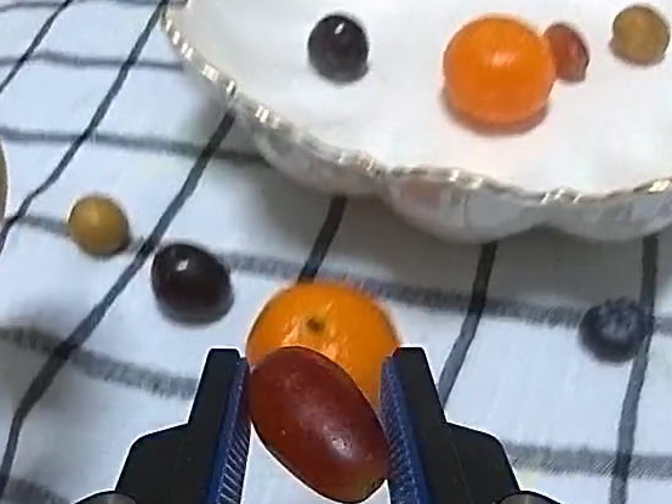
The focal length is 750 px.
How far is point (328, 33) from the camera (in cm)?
31.6
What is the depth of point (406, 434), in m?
0.10
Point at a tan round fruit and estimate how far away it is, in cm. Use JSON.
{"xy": [97, 227], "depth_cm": 26.8}
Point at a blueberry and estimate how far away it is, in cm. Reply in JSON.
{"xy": [610, 329], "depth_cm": 22.2}
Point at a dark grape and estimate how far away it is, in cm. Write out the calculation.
Location: (192, 279)
Edge pixels: (151, 283), (232, 283)
Size in the image = 232 - 151 = 81 px
Actual size: about 2.7 cm
Distance from the camera = focal length * actual size / size in the image = 750 * 2.7 / 81 = 25.0 cm
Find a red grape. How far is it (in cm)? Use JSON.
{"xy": [315, 424], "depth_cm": 10.9}
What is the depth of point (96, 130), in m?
0.33
